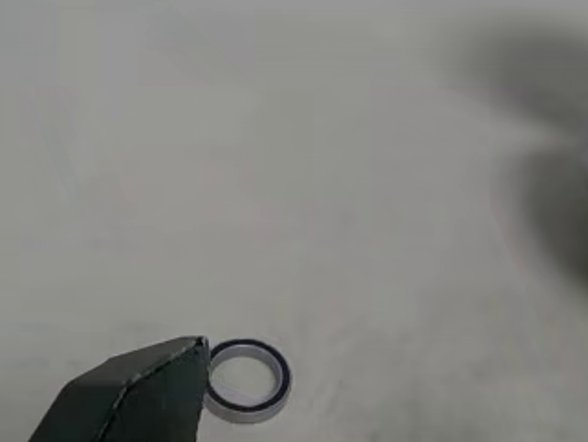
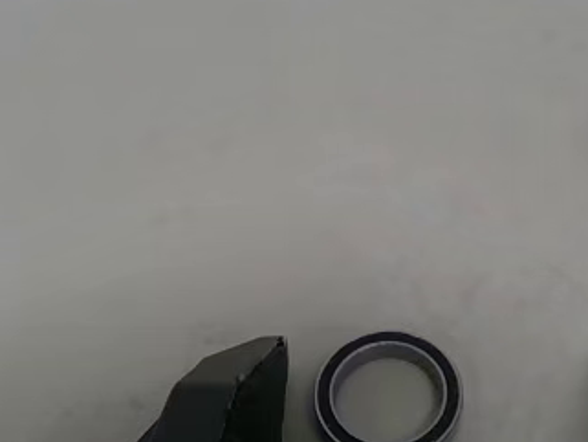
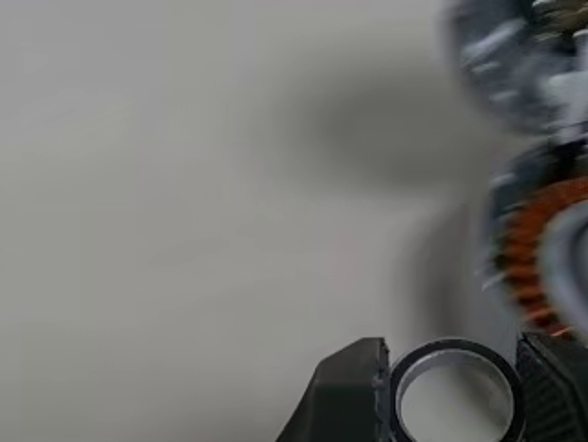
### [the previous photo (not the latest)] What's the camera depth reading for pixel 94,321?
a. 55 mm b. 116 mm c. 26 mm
b

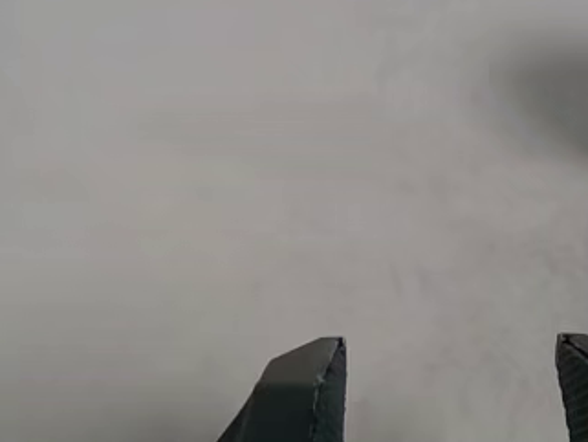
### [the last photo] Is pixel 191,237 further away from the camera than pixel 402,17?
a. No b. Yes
a

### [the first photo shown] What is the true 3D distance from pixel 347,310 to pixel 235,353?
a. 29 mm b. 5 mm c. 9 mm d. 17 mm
a

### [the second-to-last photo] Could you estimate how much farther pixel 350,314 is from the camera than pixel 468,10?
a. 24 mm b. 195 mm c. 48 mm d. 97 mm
a

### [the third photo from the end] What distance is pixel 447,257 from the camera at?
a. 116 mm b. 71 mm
a

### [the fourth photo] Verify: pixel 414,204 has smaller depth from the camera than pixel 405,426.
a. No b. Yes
a

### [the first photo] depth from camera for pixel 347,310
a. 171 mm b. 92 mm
a

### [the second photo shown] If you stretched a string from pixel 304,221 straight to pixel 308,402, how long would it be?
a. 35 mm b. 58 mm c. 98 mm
a

